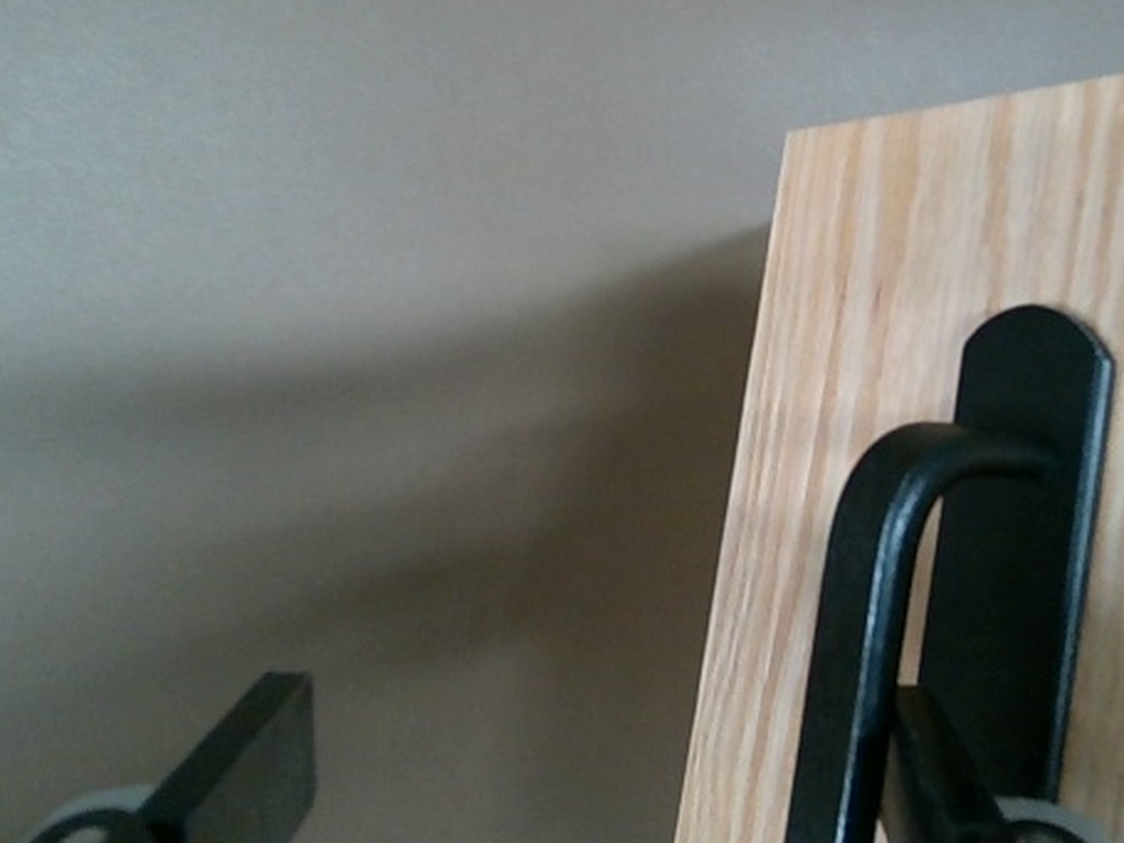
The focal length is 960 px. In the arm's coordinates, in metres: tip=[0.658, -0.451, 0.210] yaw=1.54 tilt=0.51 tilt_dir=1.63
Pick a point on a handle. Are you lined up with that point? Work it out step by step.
Handle: at (873, 671)
Where the gripper would land: (336, 421)
Error right in the picture: about 0.026 m
Error up in the picture: about 0.007 m (as if seen from straight overhead; perspective puts the point's pixel below the landing spot)
Picture right, in the arm's axes = (cos(yaw), sin(yaw)) = (cos(1.54), sin(1.54)) = (0.031, 1.000)
Picture up, in the arm's axes = (-sin(yaw), cos(yaw)) = (-1.000, 0.031)
Move = error right * picture right + error up * picture up = 0.026 * (0.031, 1.000) + 0.007 * (-1.000, 0.031) = (-0.006, 0.026) m
New position = tip + move = (0.658, -0.451) + (-0.006, 0.026) = (0.652, -0.425) m
Distance to move = sqrt((-0.006)^2 + 0.026^2) = 0.027 m
Lined up (within 0.02 m)? 0.027 >= 0.02, so no
